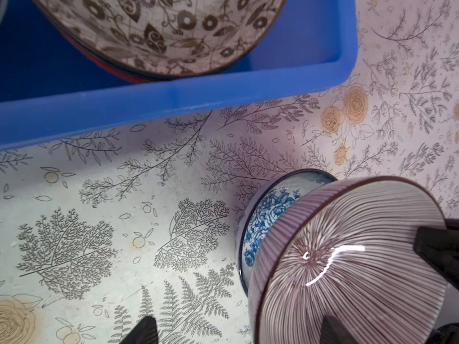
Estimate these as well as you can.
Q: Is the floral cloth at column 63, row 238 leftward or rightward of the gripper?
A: left
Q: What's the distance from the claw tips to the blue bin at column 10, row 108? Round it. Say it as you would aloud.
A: eleven centimetres
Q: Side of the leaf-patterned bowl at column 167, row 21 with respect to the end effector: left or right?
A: left
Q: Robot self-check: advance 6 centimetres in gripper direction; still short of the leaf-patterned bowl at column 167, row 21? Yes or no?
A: yes
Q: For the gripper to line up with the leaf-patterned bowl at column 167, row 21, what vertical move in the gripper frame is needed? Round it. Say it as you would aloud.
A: up eleven centimetres
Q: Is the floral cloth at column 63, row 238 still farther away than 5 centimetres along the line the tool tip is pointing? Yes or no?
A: yes
